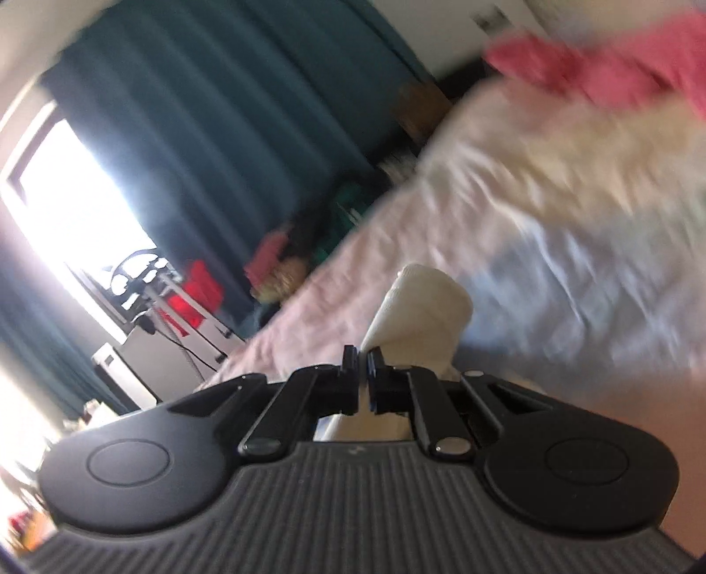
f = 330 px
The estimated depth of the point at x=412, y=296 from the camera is 16.3 cm.
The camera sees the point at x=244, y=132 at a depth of 147.1 cm.
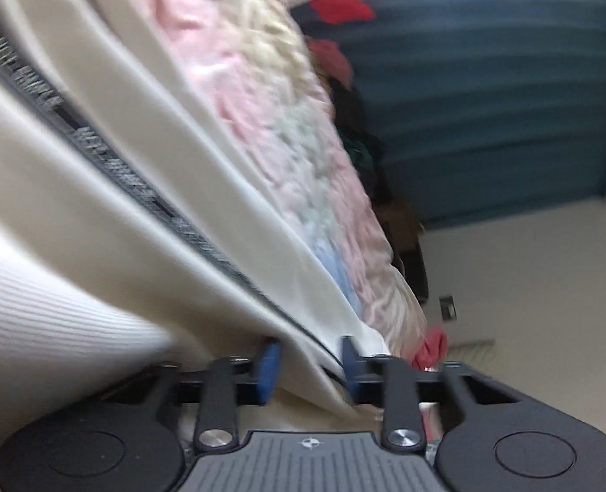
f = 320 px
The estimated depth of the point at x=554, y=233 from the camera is 182.7 cm.
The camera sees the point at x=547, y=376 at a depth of 135.9 cm.
